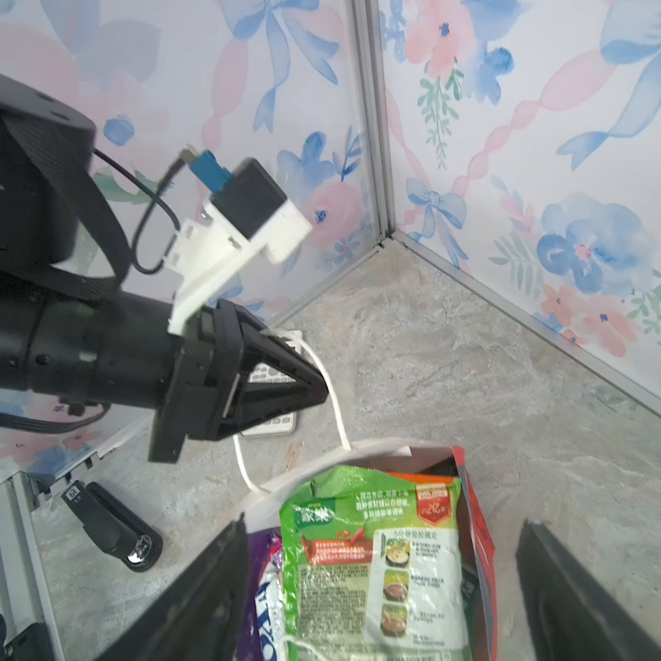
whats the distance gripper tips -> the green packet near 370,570 17.7 centimeters away.
